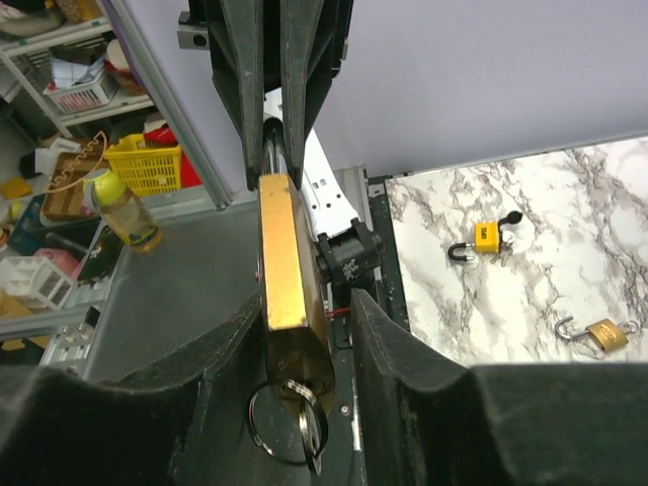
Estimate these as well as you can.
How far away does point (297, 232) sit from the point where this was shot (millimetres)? 105 millimetres
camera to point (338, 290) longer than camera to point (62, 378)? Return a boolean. true
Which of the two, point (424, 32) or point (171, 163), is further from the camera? point (171, 163)
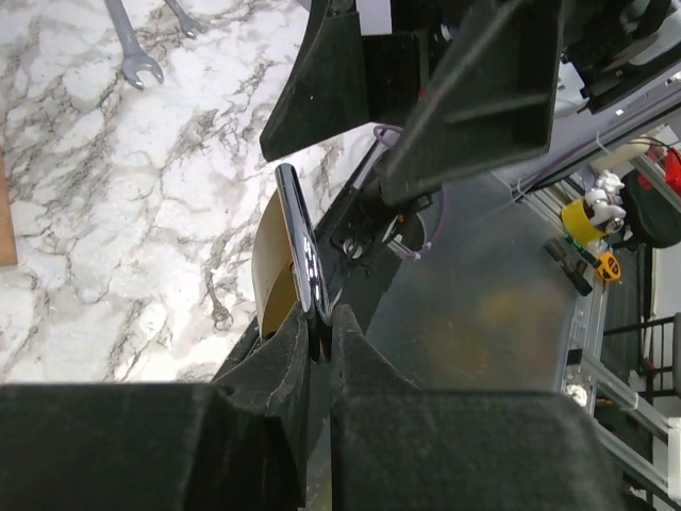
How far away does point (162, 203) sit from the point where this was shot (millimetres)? 500 millimetres
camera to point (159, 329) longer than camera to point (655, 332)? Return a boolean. false
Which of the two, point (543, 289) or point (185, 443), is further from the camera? point (543, 289)
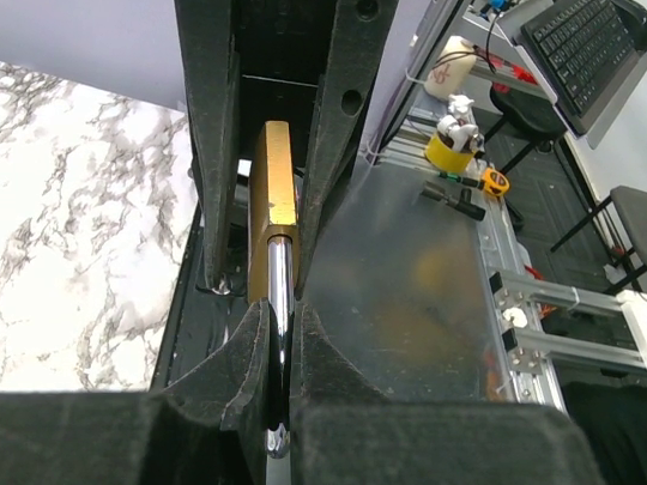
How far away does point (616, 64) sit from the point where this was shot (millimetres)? 670 millimetres
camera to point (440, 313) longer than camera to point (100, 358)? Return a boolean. true
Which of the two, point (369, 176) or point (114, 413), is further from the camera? point (369, 176)
